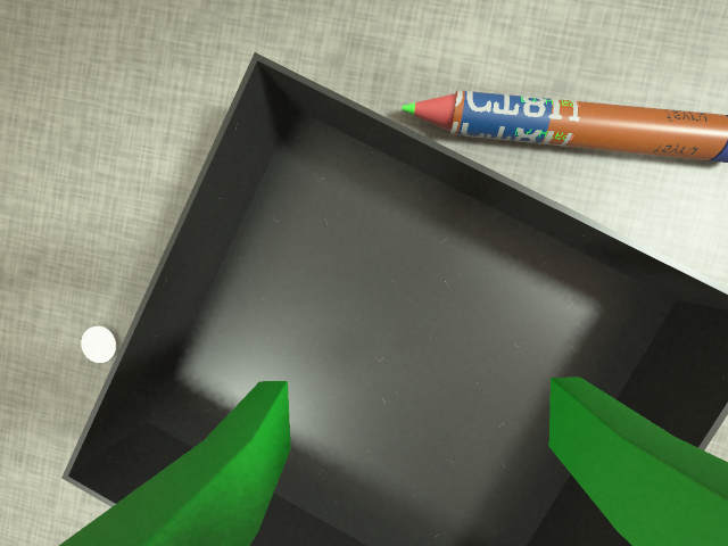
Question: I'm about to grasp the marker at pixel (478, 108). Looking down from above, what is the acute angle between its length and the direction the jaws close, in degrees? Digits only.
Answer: 9

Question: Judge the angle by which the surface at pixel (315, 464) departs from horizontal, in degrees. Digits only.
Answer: 0

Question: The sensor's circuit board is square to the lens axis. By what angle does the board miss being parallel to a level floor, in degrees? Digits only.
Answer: 7

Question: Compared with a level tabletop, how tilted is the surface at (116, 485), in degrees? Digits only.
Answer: 90

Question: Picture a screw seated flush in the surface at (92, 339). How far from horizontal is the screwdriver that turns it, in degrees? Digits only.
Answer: 90

